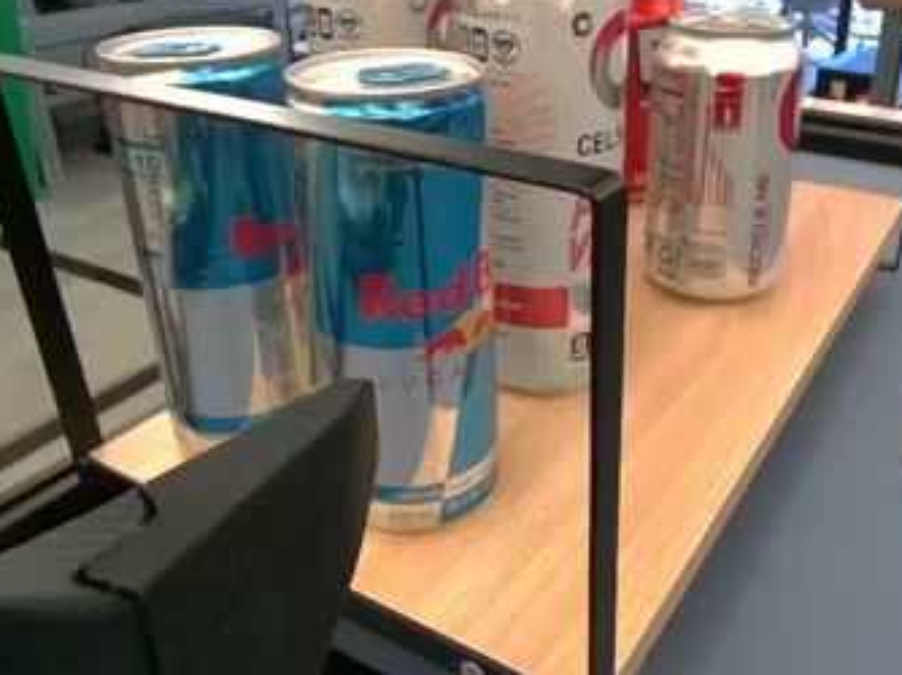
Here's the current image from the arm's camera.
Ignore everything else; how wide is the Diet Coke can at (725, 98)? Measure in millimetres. approx. 61 millimetres
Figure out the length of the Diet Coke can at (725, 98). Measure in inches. approx. 5.0 inches
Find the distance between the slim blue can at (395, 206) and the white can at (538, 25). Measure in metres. approx. 0.085 metres
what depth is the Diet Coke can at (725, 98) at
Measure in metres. approx. 0.357 metres
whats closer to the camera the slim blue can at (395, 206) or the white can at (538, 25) the slim blue can
